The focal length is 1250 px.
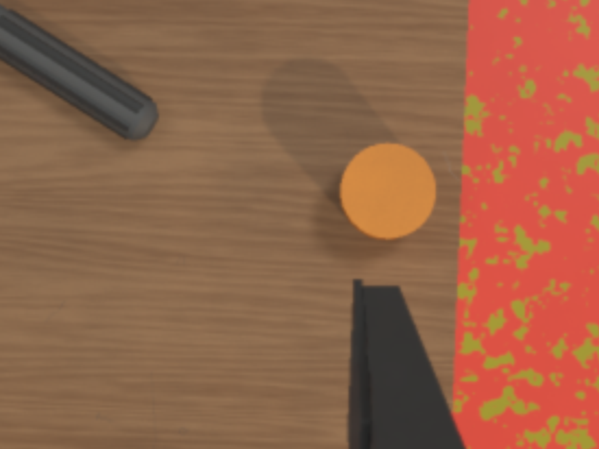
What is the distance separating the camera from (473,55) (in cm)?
42.8

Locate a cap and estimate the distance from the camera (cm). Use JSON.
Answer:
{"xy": [388, 190], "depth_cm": 40.2}

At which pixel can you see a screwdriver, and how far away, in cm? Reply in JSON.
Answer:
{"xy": [38, 53], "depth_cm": 41.6}

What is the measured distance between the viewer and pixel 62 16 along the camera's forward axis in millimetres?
432

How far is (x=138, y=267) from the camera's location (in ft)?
1.41

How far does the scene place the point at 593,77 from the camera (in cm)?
42.7

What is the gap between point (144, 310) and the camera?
16.88 inches

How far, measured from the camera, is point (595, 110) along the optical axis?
42.7 centimetres

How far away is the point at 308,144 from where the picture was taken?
42.9 cm

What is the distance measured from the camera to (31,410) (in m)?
0.43
